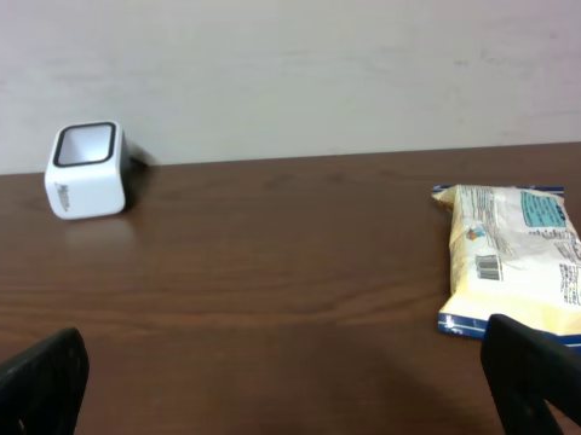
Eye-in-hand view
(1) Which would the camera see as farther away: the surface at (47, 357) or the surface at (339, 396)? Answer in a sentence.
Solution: Of the surface at (47, 357) and the surface at (339, 396), the more remote from the camera is the surface at (339, 396).
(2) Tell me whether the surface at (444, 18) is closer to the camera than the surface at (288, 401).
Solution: no
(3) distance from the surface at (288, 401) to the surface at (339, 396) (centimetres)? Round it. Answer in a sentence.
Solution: A straight line from the surface at (288, 401) to the surface at (339, 396) would be 3 centimetres long.
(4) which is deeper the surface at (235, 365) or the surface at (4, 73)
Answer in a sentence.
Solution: In this photo, of the surface at (235, 365) and the surface at (4, 73), the more distant one is the surface at (4, 73).
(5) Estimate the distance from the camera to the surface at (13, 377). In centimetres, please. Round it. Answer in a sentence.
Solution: From where the picture was taken, the surface at (13, 377) is about 7 centimetres away.
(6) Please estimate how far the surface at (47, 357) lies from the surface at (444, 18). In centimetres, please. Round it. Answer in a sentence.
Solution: The segment joining the surface at (47, 357) and the surface at (444, 18) has a length of 60 centimetres.
